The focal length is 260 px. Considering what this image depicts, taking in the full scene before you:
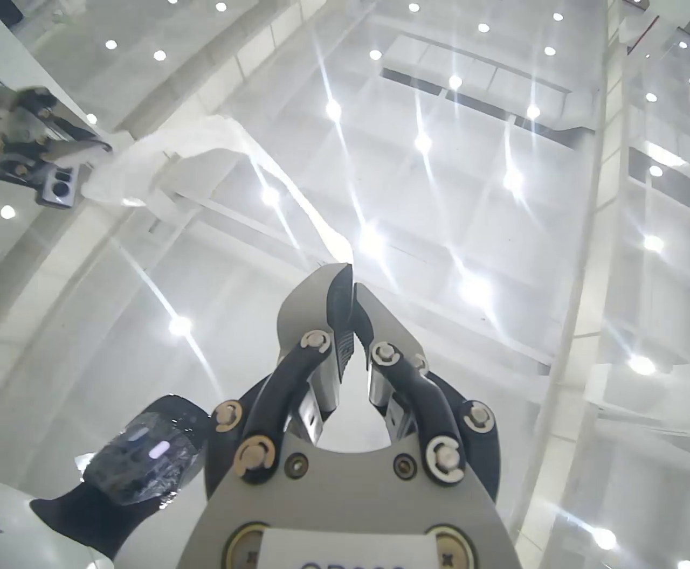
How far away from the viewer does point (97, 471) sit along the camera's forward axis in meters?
0.37

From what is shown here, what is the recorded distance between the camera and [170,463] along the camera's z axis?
429 millimetres

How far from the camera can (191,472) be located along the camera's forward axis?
0.45 meters

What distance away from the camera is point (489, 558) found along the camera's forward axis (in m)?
0.06

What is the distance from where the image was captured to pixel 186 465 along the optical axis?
440mm
